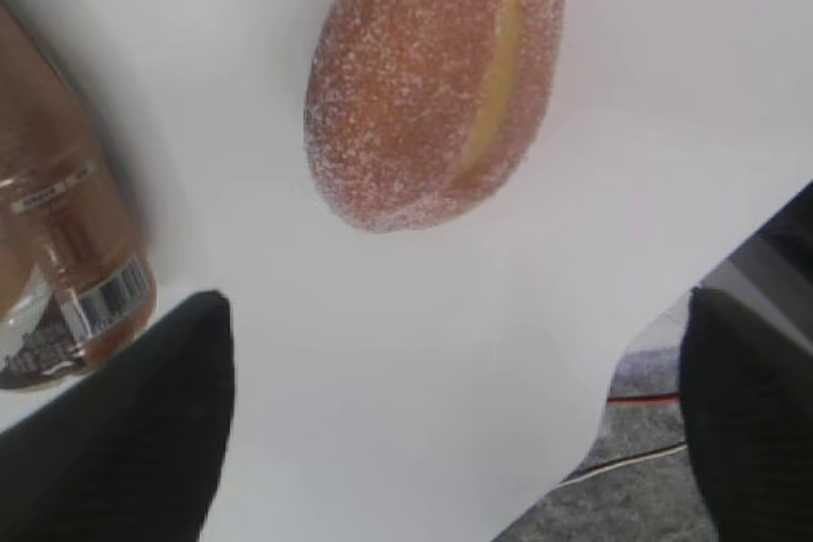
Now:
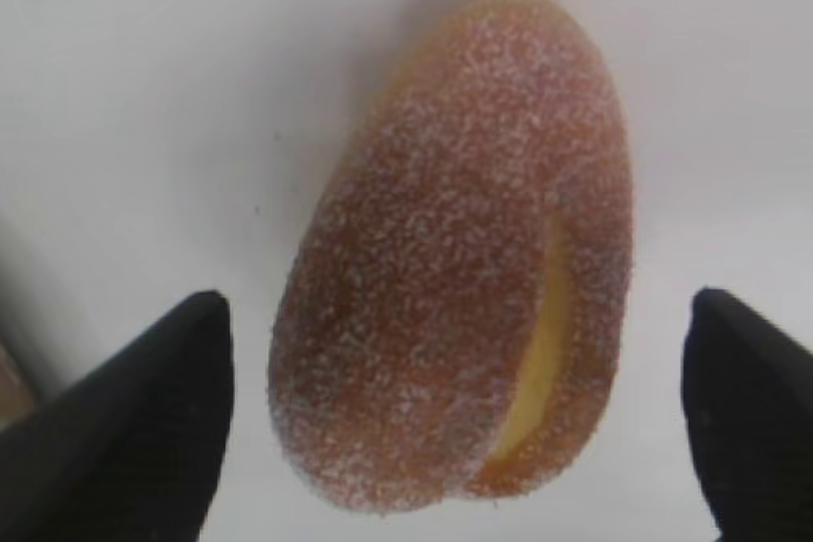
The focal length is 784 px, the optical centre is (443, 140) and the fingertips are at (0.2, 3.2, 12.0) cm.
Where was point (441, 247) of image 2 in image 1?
out of view
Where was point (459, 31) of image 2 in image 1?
out of view
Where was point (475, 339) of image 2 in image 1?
[453, 41]
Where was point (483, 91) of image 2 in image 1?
out of view
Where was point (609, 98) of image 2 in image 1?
out of view
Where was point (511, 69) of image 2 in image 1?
out of view
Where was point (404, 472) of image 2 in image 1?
[402, 150]
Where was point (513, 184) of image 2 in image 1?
out of view
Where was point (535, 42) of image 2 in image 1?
out of view
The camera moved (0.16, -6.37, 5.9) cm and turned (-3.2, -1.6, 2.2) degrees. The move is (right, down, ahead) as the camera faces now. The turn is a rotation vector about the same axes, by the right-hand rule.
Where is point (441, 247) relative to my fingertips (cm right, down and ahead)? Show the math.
Match in image 1: out of view, so can't triangulate
Estimated depth: about 11.8 cm
Right of the camera = (x - centre x) * depth / focal length = (441 - 443) * 11.8 / 784 = 0.0 cm
Down from the camera = (y - centre y) * depth / focal length = (247 - 140) * 11.8 / 784 = 1.6 cm
From the fingertips = (right, down, depth) - fingertips = (0.0, 1.6, 11.8) - (0.2, 3.2, 12.0) = (-0.2, -1.6, -0.2) cm
Between the fingers? maybe
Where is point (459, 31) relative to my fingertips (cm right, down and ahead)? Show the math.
Match in image 1: out of view, so can't triangulate
Estimated depth: about 13.1 cm
Right of the camera = (x - centre x) * depth / focal length = (459 - 443) * 13.1 / 784 = 0.3 cm
Down from the camera = (y - centre y) * depth / focal length = (31 - 140) * 13.1 / 784 = -1.8 cm
From the fingertips = (right, down, depth) - fingertips = (0.3, -1.8, 13.1) - (0.2, 3.2, 12.0) = (0.1, -5.0, 1.1) cm
Between the fingers? no
